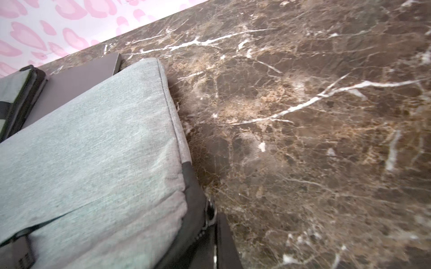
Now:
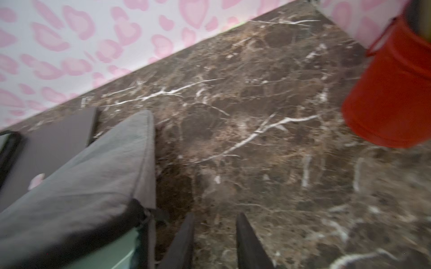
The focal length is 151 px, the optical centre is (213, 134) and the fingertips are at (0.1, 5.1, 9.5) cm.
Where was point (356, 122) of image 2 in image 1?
out of view
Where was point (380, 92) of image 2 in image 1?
out of view
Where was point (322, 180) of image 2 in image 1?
[418, 165]
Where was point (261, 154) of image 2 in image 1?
[325, 123]
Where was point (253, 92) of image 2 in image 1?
[317, 46]
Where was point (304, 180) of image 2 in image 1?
[389, 162]
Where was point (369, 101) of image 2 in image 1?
out of view
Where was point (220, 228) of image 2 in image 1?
[263, 203]
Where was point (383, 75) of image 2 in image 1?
out of view
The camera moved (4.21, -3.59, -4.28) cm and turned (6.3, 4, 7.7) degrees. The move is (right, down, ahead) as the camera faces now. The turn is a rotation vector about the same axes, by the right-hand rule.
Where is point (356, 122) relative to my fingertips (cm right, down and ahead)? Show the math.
Same point in image 1: out of view, so can't triangulate
Depth ≈ 19.3 cm
Right of the camera = (x - centre x) · depth / focal length = (356 - 213) · 19.3 / 151 = 18.3 cm
Down from the camera = (y - centre y) · depth / focal length = (122 - 134) · 19.3 / 151 = -1.5 cm
Offset = (right, down, depth) - fingertips = (18.3, -1.5, 19.3) - (0.1, 5.1, 9.5) = (18.2, -6.6, 9.8) cm
Would closing now pinch that exact spot? no
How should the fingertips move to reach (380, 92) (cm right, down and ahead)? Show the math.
Same point in image 1: out of view, so can't triangulate
Depth ≈ 15.1 cm
Right of the camera ≈ 16.8 cm
Down from the camera ≈ -4.0 cm
Offset = (right, down, depth) - fingertips = (16.8, -4.0, 15.1) - (0.1, 5.1, 9.5) = (16.7, -9.1, 5.6) cm
Would closing now pinch that exact spot? no
